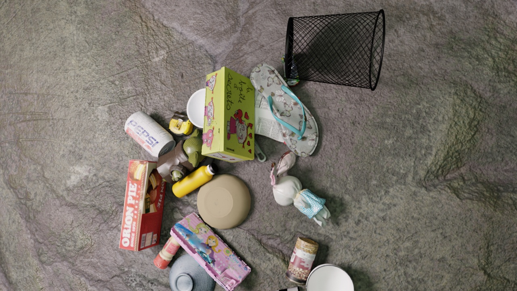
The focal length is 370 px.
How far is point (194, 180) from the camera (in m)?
0.98
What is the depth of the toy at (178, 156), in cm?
99.6
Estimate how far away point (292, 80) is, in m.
0.97
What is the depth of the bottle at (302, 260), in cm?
93.2
